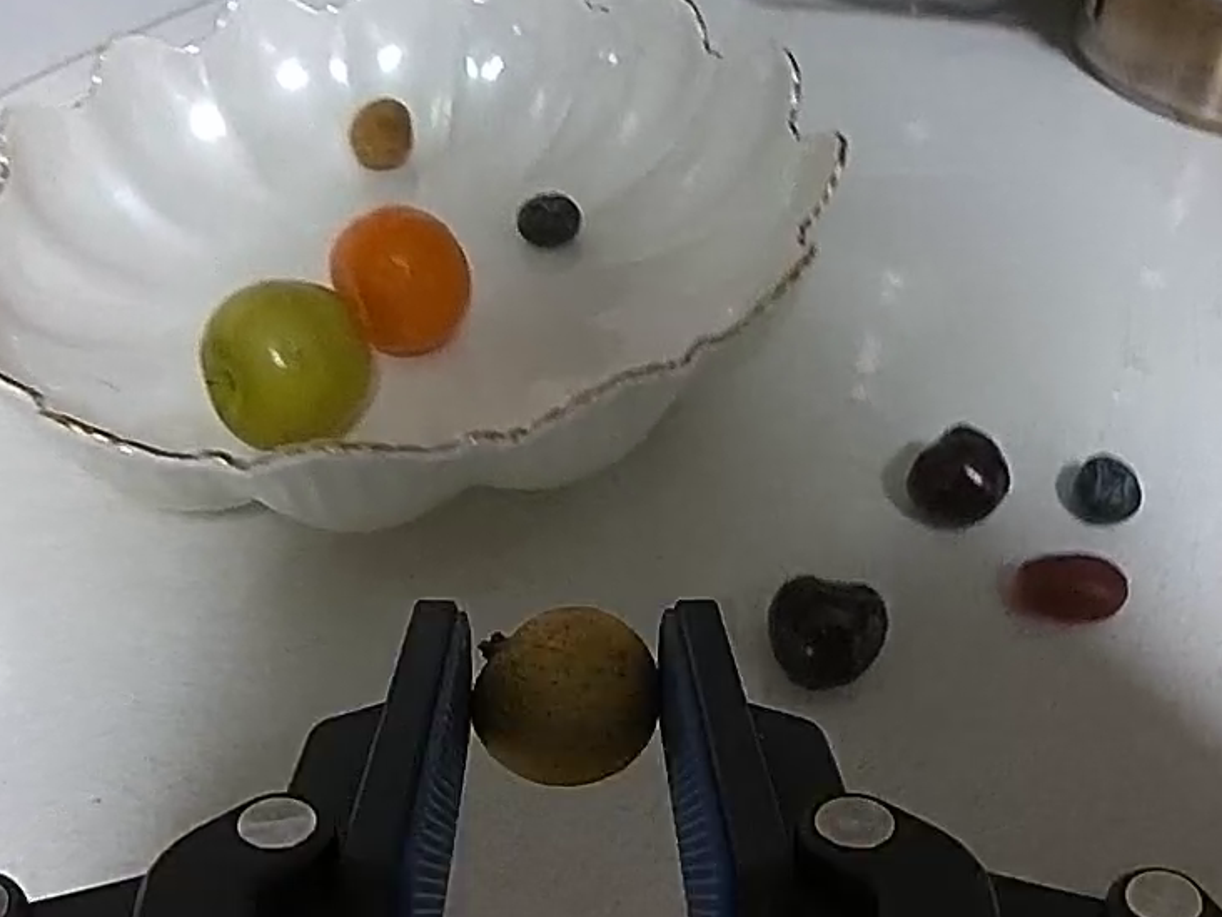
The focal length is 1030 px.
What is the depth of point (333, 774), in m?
0.090
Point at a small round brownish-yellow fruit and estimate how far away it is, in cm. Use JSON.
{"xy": [570, 683], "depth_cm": 11.6}
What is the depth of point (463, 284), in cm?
31.2
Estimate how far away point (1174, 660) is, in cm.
23.5
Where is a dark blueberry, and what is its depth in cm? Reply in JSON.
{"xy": [828, 632], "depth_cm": 22.9}
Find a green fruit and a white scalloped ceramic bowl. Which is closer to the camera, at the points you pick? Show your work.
Green fruit: pixel (282, 344), depth ≈ 26.5 cm
White scalloped ceramic bowl: pixel (199, 171), depth ≈ 38.1 cm
Compare the depths: 26.5 < 38.1
Closer to the camera: green fruit
